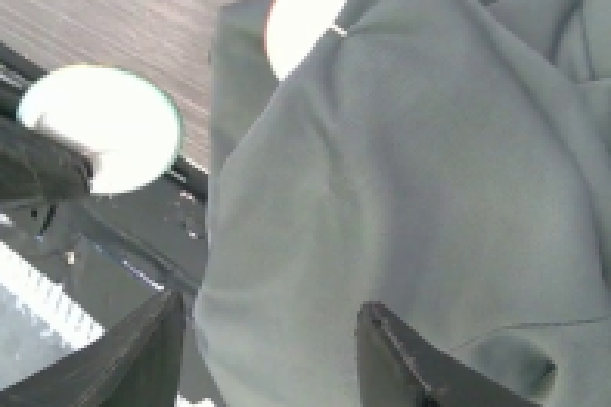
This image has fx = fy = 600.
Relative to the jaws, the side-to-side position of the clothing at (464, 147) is 5.9 cm right.
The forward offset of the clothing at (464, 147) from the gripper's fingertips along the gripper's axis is 5.7 cm.
